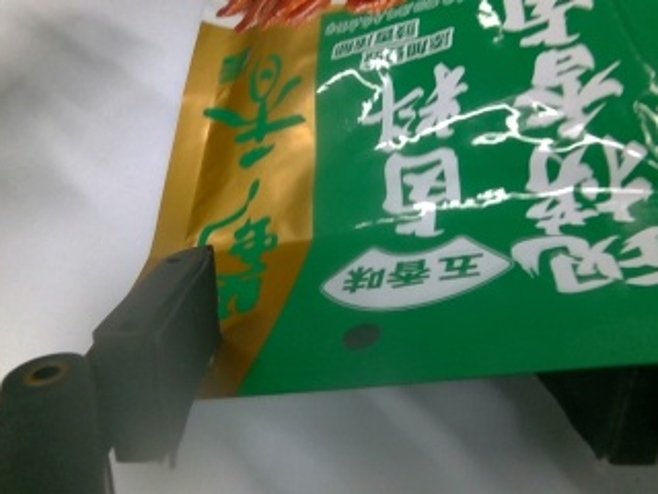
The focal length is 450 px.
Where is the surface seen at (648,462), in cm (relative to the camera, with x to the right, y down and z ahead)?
(4.9, 3.3, 6.9)

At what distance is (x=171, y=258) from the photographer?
0.300ft

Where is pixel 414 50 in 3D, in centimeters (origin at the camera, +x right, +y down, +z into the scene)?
(2.1, -4.9, 11.2)

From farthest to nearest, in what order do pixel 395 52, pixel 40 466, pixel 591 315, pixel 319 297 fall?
pixel 395 52
pixel 319 297
pixel 591 315
pixel 40 466

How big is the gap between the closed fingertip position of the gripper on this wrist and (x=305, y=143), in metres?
0.038

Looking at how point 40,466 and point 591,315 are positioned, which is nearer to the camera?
point 40,466

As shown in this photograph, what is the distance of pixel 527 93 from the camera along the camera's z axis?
91mm

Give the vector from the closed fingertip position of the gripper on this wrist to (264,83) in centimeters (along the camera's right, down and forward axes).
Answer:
(-2.8, -6.1, 2.9)

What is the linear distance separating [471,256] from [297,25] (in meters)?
0.105

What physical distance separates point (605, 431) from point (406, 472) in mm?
44

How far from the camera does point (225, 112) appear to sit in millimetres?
148

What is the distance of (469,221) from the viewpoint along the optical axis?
0.088 metres

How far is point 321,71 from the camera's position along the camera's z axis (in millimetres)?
128

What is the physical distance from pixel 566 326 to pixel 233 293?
69 mm

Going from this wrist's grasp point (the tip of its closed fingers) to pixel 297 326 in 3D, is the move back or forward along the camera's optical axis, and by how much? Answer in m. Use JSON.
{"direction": "back", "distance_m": 0.019}

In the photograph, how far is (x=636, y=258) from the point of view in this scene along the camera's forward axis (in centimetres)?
7.5

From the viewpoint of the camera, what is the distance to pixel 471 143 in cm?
9.2

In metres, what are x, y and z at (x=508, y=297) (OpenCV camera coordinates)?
(0.032, 0.009, 0.080)

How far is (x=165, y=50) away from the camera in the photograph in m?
0.193

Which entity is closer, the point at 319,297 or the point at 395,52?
the point at 319,297

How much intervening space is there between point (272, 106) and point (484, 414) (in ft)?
0.325

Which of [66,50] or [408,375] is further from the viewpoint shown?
[66,50]

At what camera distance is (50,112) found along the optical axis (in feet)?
0.684

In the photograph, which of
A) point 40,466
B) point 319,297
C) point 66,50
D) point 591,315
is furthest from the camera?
point 66,50

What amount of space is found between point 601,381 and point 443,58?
0.076m

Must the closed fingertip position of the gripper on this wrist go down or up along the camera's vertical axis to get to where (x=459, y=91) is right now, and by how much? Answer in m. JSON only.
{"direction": "up", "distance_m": 0.042}
